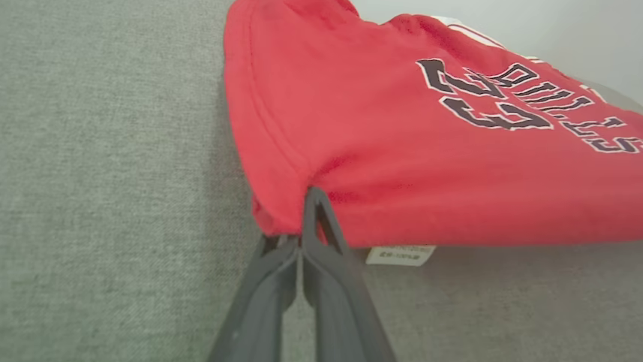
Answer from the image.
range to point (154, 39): 201mm
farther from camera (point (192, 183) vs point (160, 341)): Point (192, 183)
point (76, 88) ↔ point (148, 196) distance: 69mm
